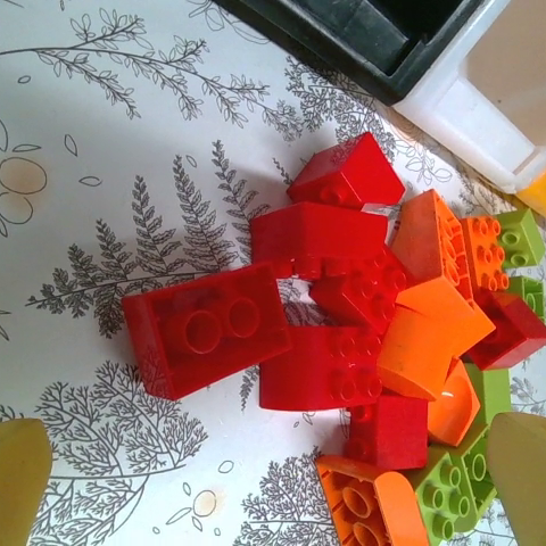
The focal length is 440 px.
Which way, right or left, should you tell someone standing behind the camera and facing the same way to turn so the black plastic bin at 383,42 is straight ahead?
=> right
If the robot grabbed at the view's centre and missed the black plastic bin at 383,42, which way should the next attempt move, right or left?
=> right
